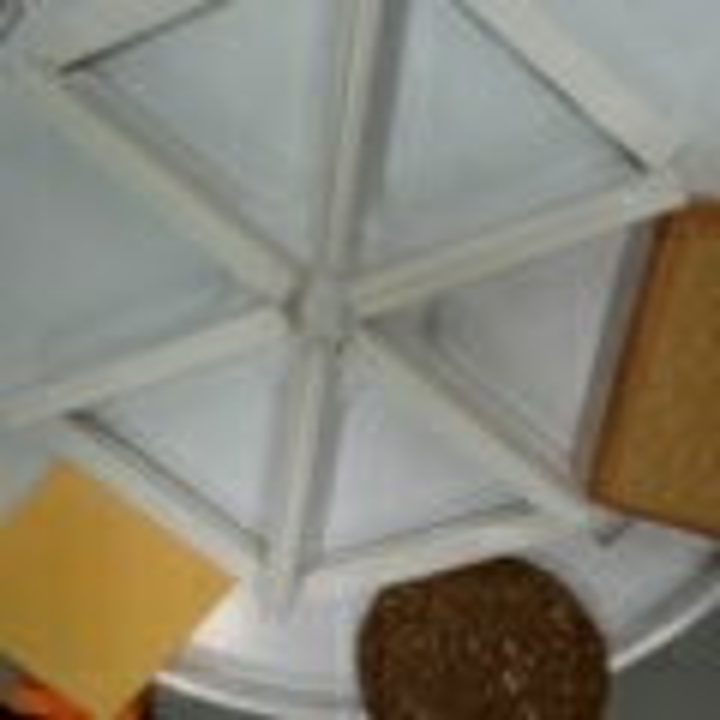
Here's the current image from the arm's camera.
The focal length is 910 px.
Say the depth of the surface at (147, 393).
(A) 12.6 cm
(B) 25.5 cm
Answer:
(B) 25.5 cm
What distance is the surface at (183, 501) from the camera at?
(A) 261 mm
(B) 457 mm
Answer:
(A) 261 mm
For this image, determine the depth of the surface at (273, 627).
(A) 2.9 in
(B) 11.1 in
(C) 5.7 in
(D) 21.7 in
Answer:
(B) 11.1 in
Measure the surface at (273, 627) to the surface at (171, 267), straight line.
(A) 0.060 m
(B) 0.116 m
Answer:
(B) 0.116 m
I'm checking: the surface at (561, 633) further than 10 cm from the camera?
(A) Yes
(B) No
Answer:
(A) Yes
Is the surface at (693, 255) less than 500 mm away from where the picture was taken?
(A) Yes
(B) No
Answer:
(A) Yes
